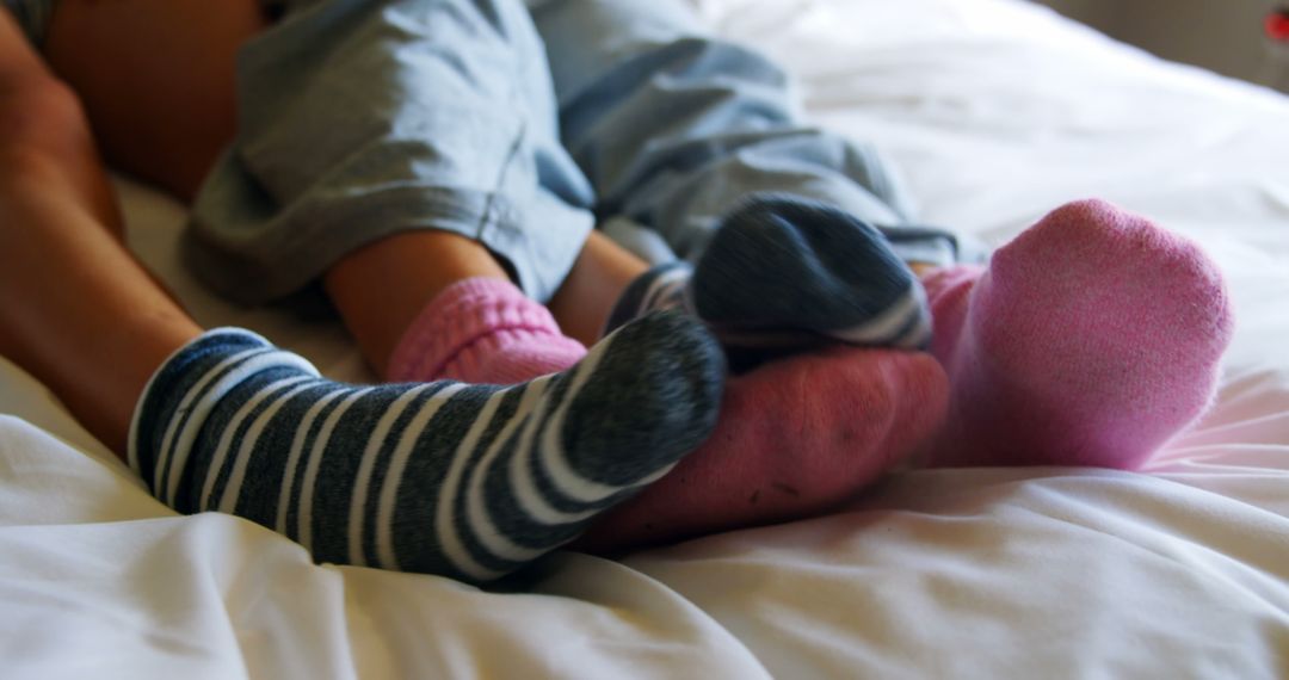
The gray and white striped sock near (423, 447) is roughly 0.069 meters across.
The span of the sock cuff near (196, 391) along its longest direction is 0.073 meters.
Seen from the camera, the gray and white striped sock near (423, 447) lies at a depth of 0.561 meters.
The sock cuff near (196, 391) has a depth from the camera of 0.613 meters.
